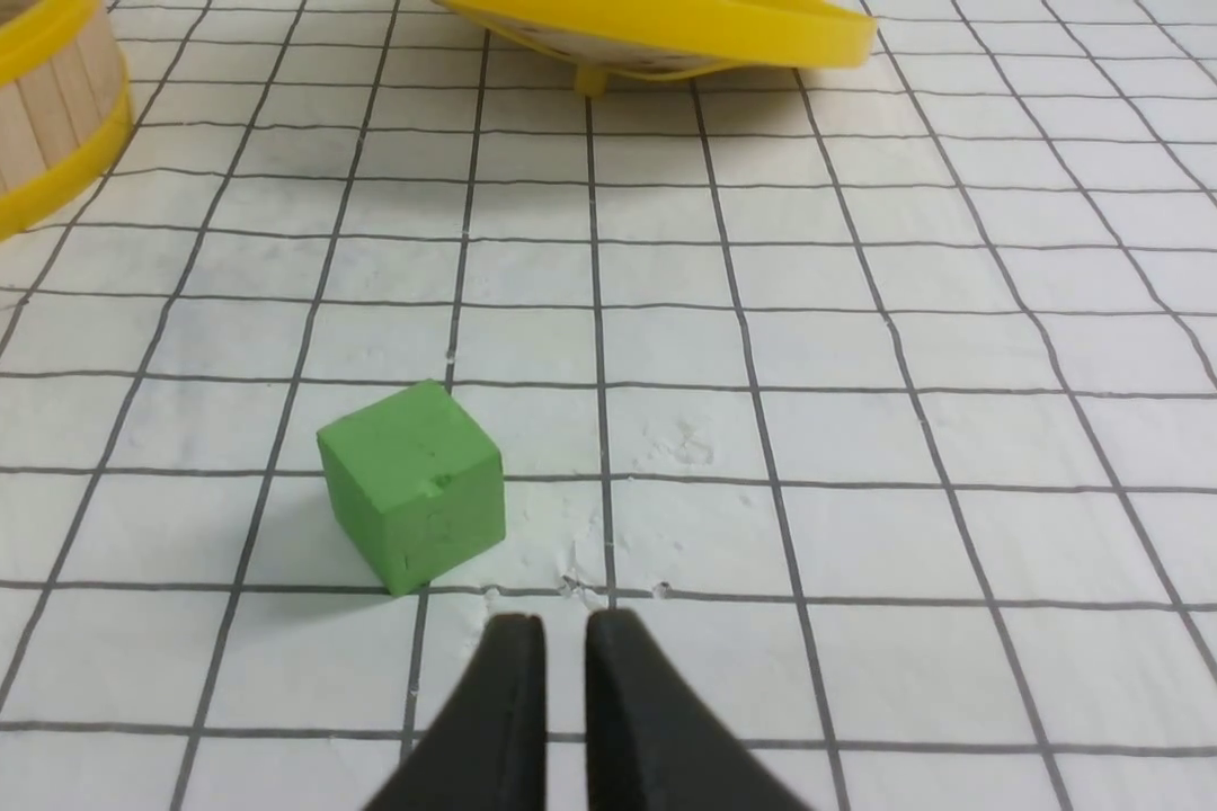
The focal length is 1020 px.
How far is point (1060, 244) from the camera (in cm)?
37.5
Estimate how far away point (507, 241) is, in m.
0.38
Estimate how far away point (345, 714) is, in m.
0.24
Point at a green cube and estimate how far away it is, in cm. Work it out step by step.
Location: (410, 454)
Edges: (373, 405), (461, 562)
Apparent size = √((461 - 373)² + (562 - 405)²) = 180 px
Real size ≈ 4.7 cm
Depth = focal length × real size / apparent size = 1020 × 4.7 / 180 = 26.6 cm
